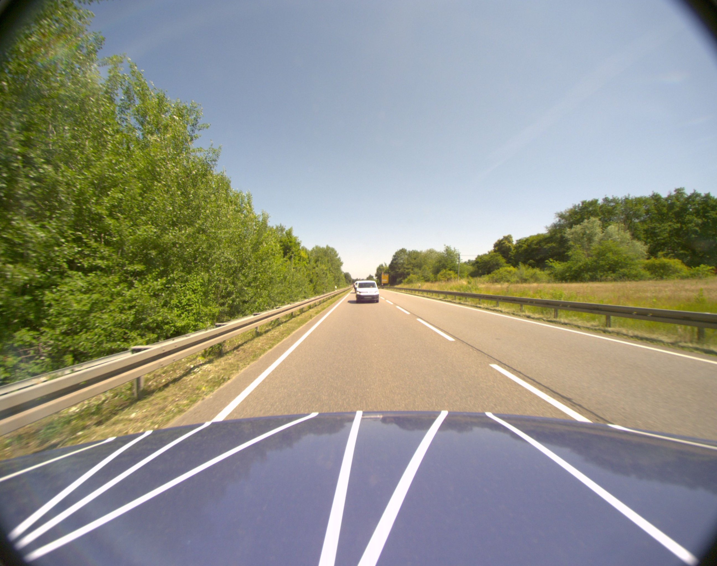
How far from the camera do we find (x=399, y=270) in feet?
242

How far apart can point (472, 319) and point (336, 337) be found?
6.10m

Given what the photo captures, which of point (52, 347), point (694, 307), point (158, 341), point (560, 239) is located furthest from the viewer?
point (560, 239)

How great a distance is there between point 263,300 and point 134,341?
8.10 metres

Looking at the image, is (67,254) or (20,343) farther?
(67,254)

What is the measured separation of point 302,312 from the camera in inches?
520

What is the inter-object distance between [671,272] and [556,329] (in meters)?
37.7

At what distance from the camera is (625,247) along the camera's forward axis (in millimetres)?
32672

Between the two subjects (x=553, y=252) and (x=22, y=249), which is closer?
(x=22, y=249)

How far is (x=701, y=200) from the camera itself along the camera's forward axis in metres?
39.5

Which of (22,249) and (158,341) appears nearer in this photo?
(22,249)

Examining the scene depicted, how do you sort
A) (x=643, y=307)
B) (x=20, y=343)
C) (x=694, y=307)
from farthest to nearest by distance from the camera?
(x=643, y=307) → (x=694, y=307) → (x=20, y=343)

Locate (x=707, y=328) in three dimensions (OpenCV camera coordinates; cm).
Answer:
(700, 85, 508)

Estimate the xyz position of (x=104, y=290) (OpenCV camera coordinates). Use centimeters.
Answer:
(-454, 8, 447)

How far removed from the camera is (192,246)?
698 cm

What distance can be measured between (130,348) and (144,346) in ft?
2.59

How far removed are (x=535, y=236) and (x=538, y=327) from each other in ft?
215

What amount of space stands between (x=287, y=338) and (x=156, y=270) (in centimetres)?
370

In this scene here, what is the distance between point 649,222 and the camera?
155 feet

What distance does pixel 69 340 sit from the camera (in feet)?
13.7

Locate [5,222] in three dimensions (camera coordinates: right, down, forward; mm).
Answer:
(-5631, -1007, 4005)

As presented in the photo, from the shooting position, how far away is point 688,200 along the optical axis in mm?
41252

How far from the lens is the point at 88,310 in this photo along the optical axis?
3.97 metres
